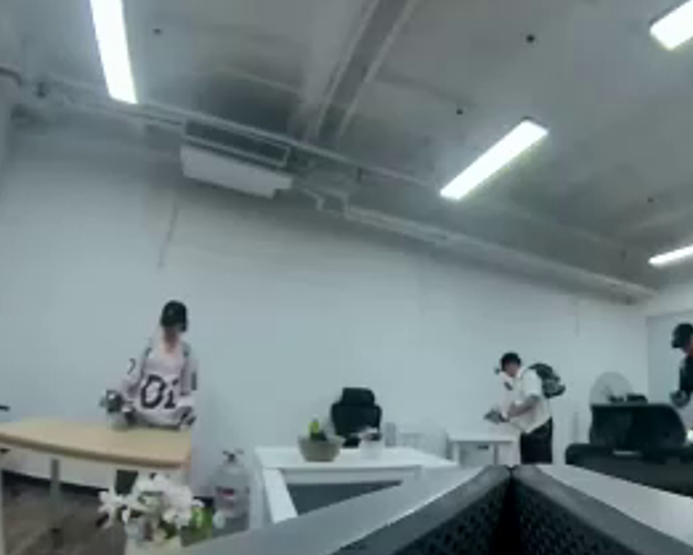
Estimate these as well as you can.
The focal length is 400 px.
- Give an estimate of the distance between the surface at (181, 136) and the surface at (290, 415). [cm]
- It's about 268.2cm.
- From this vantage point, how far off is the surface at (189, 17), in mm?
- 2862mm from the camera.
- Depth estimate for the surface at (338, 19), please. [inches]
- Roughly 100.8in.
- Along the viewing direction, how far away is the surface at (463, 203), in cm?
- I'd estimate 486.1cm.
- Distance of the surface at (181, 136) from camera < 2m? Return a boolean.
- False
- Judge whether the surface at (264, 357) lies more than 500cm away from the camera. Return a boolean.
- False
